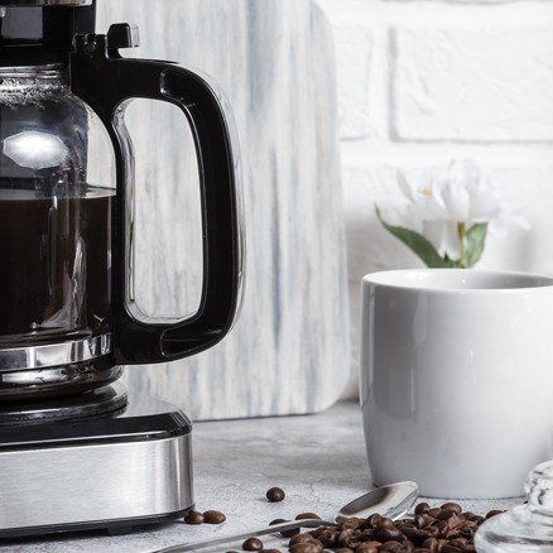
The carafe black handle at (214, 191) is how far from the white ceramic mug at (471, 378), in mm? around 147 millimetres
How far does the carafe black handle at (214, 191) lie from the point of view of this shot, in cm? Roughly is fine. around 90 centimetres
